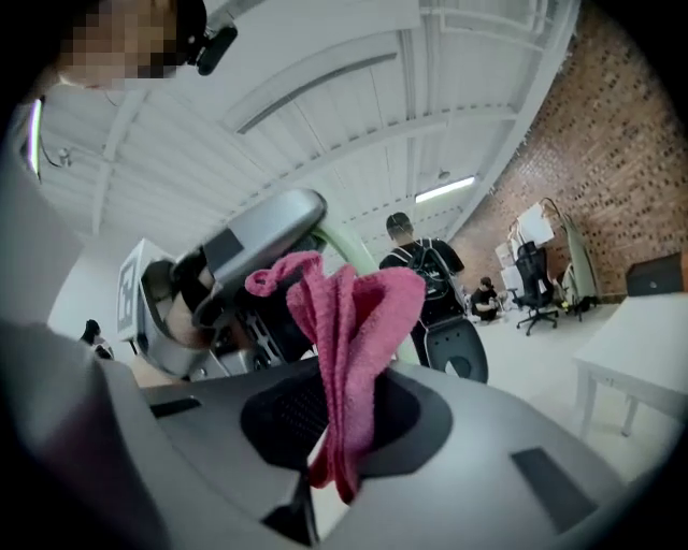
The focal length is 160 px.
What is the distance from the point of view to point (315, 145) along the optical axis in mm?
1548

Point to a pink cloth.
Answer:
(350, 322)

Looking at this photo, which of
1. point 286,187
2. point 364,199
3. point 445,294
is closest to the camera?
point 445,294

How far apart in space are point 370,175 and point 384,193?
62.1 cm

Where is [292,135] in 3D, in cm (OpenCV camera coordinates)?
(-57.7, -146.2, 134.6)

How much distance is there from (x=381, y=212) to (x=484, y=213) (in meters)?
2.433

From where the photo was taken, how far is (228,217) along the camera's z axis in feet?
6.890

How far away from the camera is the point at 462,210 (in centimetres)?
382.0

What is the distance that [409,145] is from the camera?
179.4 centimetres

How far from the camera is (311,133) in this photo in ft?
4.554

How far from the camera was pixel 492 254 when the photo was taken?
10.153 ft

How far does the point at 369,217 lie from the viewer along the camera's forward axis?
3.262 meters

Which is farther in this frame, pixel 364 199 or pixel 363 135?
pixel 364 199

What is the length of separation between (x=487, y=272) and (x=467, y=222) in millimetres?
1466

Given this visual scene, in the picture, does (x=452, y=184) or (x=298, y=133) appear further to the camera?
(x=452, y=184)

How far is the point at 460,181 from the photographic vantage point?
214.9 cm

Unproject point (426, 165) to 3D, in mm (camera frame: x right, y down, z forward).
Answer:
(1298, -1806, 2236)

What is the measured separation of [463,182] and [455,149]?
557 mm
